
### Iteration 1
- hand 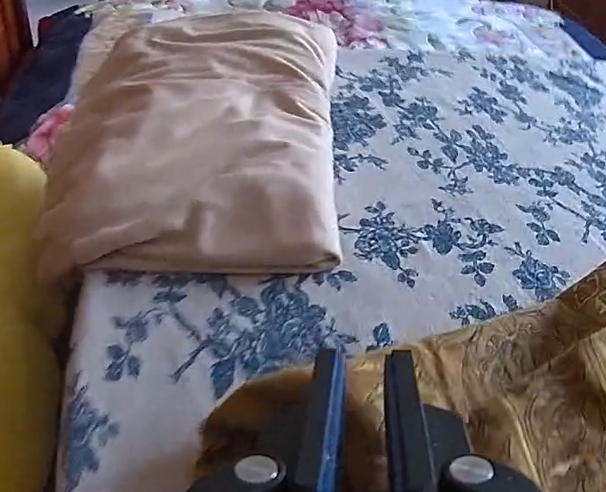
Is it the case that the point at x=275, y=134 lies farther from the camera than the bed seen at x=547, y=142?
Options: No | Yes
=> No
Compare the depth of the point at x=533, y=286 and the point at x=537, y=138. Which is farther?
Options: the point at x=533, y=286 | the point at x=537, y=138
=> the point at x=537, y=138
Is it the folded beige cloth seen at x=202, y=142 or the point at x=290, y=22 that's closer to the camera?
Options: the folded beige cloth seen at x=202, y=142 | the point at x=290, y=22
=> the folded beige cloth seen at x=202, y=142
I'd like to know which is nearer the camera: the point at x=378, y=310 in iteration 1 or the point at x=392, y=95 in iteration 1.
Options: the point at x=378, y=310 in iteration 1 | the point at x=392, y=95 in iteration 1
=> the point at x=378, y=310 in iteration 1
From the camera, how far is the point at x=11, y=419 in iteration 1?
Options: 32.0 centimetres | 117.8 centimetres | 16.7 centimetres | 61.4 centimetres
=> 32.0 centimetres

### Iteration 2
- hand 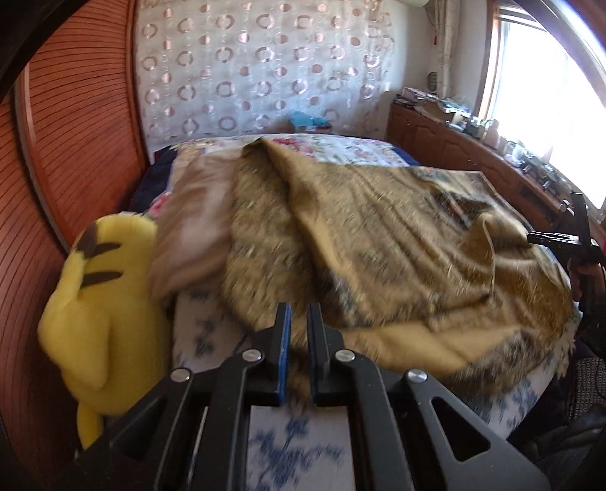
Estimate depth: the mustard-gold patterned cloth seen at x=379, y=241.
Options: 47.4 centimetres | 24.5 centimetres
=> 24.5 centimetres

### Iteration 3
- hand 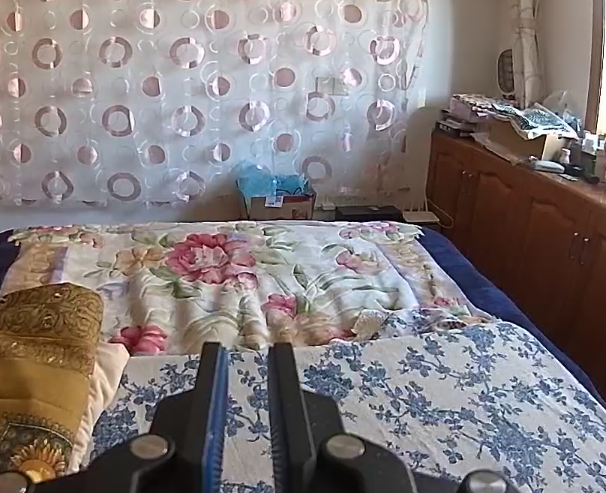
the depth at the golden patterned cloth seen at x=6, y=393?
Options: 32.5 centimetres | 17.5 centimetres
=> 32.5 centimetres
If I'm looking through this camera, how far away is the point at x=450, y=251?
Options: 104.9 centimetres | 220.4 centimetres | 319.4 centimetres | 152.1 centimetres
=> 152.1 centimetres
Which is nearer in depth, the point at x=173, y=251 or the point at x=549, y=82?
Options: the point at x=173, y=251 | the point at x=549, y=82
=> the point at x=173, y=251
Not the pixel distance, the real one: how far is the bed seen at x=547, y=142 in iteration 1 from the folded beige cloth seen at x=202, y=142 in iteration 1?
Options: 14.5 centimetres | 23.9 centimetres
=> 23.9 centimetres
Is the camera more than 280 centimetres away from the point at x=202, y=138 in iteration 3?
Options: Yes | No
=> No
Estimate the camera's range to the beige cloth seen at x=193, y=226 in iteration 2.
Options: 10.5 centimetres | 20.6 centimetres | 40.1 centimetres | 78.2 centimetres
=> 20.6 centimetres
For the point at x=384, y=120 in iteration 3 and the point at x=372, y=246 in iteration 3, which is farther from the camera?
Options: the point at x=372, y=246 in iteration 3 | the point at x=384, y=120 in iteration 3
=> the point at x=384, y=120 in iteration 3
